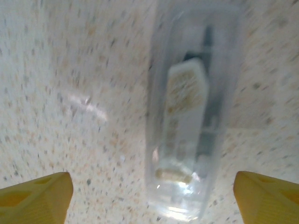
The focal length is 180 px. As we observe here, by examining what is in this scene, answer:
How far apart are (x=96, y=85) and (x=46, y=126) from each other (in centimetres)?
5.2

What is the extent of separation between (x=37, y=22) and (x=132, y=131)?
9.6 centimetres

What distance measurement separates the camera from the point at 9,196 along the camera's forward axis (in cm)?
7.2

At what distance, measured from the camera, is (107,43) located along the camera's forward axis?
0.117m

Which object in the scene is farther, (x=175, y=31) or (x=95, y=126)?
(x=95, y=126)

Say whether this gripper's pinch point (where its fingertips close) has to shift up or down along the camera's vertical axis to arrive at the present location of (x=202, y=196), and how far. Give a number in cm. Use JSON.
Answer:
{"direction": "down", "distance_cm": 2.6}

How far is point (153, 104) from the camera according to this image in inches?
4.82

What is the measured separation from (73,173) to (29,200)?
82 millimetres

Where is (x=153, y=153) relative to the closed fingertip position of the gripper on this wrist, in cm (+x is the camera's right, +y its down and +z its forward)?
(0.1, -0.6, 3.6)

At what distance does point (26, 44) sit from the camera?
124mm

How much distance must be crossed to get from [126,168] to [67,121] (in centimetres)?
5.6

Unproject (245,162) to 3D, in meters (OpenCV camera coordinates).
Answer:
(0.065, 0.033, 0.124)

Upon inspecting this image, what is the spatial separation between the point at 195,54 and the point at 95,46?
0.064 m

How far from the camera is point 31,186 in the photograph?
0.245 ft

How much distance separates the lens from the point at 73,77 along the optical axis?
125mm

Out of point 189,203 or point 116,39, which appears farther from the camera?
point 189,203

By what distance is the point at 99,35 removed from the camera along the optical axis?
11.6 cm

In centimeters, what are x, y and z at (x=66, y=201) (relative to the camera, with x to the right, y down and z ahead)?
(-4.1, 4.3, 8.9)

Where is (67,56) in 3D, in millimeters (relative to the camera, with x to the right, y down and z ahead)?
(-56, -38, 122)

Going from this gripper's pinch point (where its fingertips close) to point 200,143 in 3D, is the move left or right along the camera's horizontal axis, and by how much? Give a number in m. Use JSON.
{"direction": "right", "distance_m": 0.029}

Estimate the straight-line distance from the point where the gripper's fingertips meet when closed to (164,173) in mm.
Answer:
31

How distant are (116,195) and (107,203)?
12mm

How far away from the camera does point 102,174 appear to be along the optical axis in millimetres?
140

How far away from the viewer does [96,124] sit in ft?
0.430
